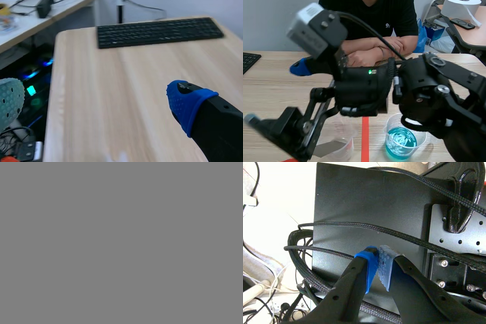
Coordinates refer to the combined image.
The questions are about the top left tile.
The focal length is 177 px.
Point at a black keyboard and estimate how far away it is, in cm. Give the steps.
Position in the image: (159, 32)
Edge pixels: (97, 37), (217, 26)
Span in pixels = sqrt((217 - 97)^2 + (37 - 26)^2) = 121 px
Actual span ≈ 40.8 cm
Depth = focal length * actual span / span in pixels = 177 * 40.8 / 121 = 59.7 cm
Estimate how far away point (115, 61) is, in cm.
50.5
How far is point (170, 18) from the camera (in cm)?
64.7
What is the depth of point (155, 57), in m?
0.510
